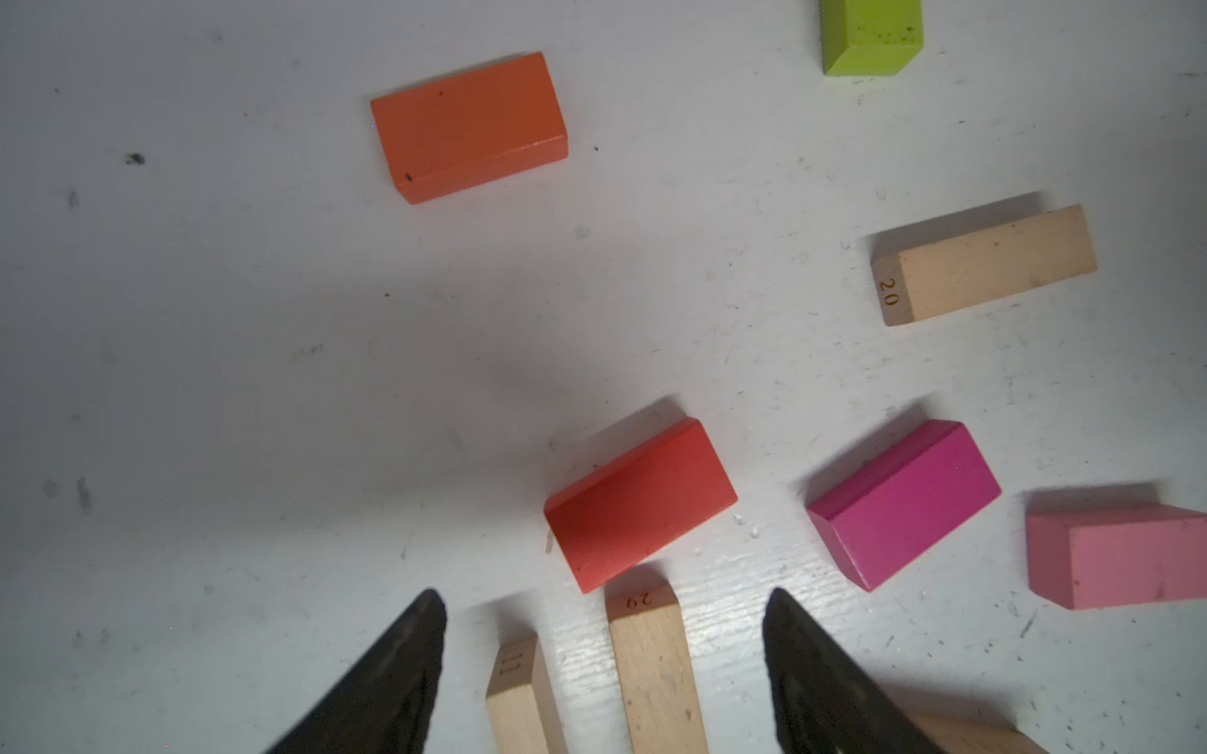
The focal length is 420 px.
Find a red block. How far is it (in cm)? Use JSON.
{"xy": [640, 502], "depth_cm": 14.3}
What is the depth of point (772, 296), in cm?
16.2
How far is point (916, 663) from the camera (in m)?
0.162
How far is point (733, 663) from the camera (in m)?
0.158
